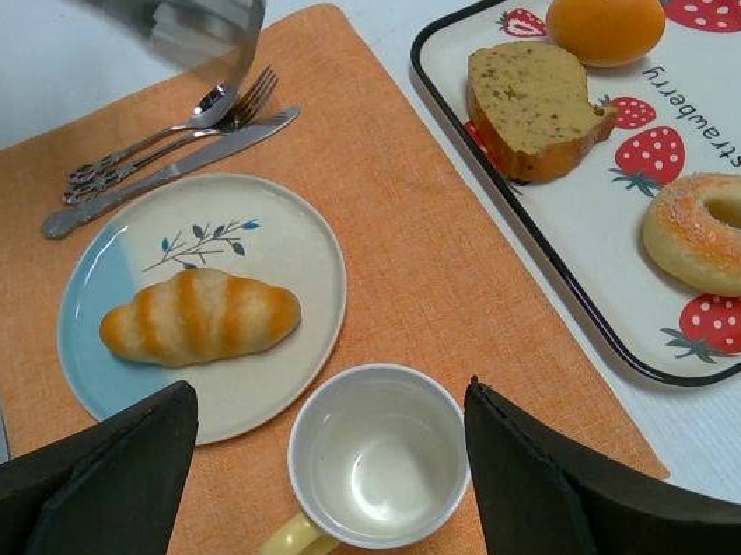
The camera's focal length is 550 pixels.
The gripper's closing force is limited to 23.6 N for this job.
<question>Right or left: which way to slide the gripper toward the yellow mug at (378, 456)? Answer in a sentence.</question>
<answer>With respect to the fingers, the yellow mug at (378, 456) is located on the right.</answer>
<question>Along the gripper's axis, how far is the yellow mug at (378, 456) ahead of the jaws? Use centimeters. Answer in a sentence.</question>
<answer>The forward distance from the fingertips along the approach axis to the yellow mug at (378, 456) is 6.7 centimetres.</answer>
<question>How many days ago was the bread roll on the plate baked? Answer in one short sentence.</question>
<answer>The photo can't show when the bread roll was baked.</answer>
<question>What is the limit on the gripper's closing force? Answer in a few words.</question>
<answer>23.6 N</answer>
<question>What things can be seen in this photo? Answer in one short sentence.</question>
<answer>There is a bread roll on a plate, a mug, a fork, a spoon, a knife, an orange placemat, and a strawberry-patterned tray with a cake slice, a ring-shaped bread and a round orange item.</answer>
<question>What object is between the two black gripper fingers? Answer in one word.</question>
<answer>Mug</answer>
